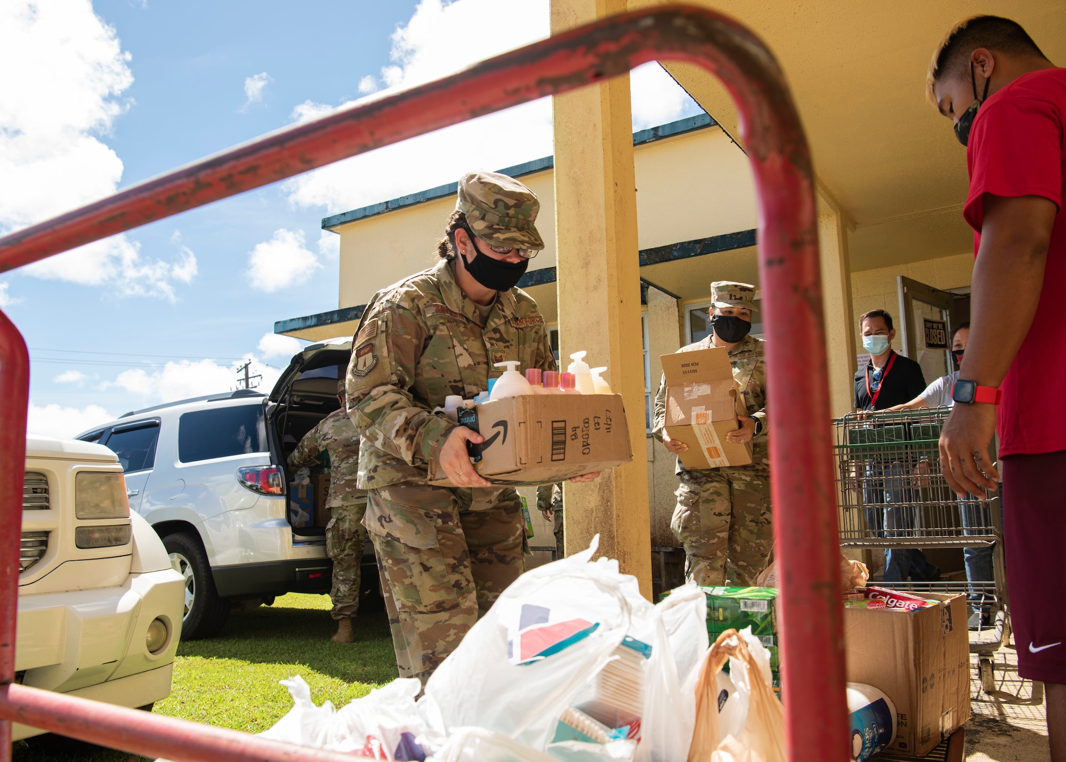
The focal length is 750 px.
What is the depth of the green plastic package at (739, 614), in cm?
208.4
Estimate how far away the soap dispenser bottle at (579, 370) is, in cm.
260.7
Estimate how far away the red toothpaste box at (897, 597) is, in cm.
248.4
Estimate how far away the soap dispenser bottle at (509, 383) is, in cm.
224.8
